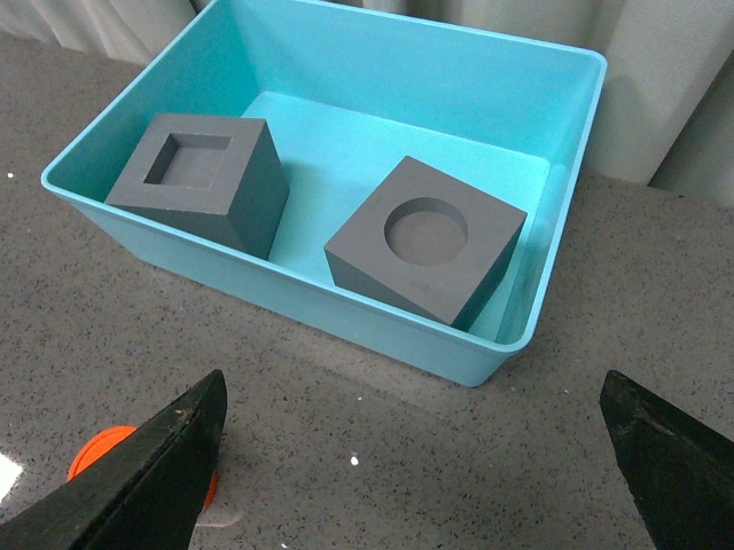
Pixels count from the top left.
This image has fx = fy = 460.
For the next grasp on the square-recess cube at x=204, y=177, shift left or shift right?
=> left
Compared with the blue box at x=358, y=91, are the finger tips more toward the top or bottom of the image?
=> bottom
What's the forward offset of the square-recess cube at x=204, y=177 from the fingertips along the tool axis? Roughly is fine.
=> 10in
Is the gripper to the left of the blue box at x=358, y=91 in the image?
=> no
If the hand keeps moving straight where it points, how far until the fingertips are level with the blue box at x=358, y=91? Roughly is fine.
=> 15in
